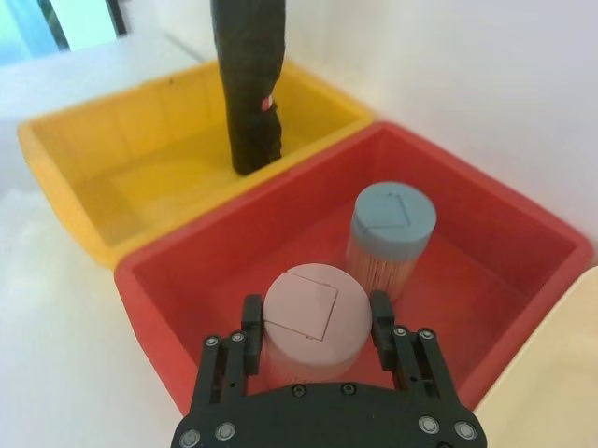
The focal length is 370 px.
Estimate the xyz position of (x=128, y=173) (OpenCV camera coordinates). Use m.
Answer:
(-0.167, -0.049, 0.358)

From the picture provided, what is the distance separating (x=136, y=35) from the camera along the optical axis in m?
0.566

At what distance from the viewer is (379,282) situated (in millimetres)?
244

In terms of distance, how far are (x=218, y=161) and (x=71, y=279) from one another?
168mm

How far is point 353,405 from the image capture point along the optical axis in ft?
0.345

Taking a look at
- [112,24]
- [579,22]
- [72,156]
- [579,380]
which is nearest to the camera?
[579,22]

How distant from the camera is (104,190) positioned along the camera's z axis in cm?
34.2

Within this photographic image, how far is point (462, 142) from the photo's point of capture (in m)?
0.280

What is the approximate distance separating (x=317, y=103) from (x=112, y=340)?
26.3 cm

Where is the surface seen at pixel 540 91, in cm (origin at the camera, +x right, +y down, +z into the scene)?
(14.8, -8.1, 22.3)

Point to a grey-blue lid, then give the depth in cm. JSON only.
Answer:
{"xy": [392, 229], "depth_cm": 21.6}

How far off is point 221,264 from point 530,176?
0.735 feet

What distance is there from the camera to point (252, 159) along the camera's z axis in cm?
34.2

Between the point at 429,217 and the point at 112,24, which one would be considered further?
the point at 112,24

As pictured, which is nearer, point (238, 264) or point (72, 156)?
point (238, 264)

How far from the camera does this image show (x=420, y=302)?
27.4 centimetres

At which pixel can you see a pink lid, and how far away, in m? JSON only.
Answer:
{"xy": [317, 316], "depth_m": 0.173}

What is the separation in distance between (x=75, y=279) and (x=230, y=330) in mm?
133

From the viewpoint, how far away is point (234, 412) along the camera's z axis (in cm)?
10.5
